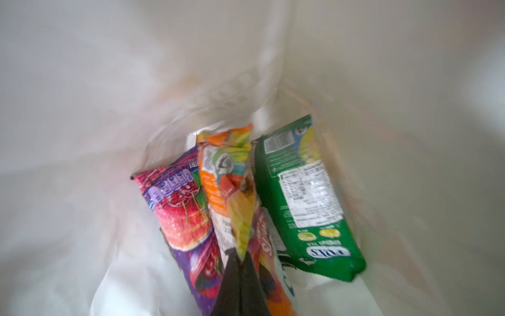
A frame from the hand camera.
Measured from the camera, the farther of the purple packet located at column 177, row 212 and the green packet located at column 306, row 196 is the green packet.
